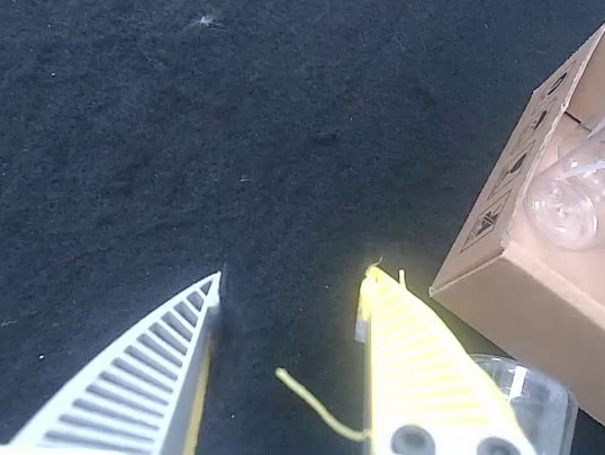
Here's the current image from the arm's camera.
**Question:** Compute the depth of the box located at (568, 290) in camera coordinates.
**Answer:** Approx. 0.168 meters

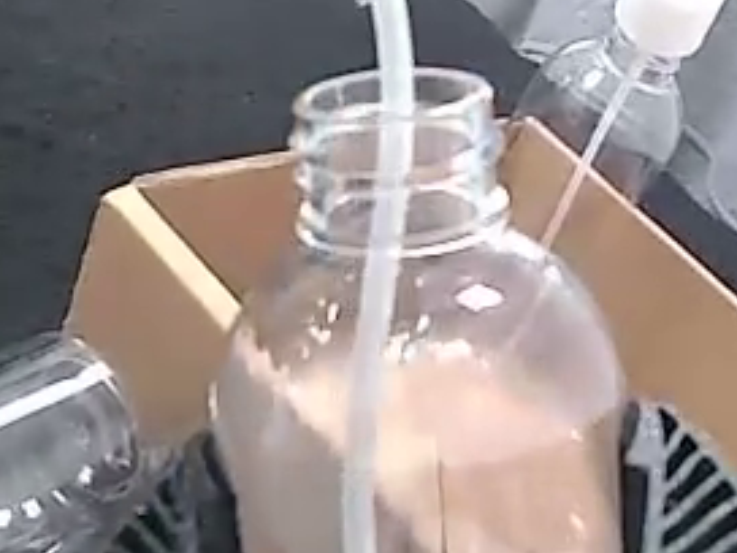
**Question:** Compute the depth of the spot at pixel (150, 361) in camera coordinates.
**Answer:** Approx. 0.257 meters

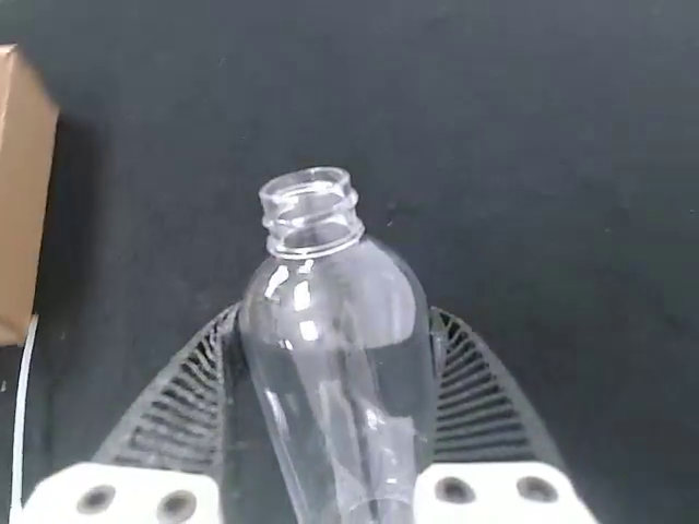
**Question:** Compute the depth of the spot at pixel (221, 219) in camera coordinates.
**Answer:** Approx. 0.274 meters

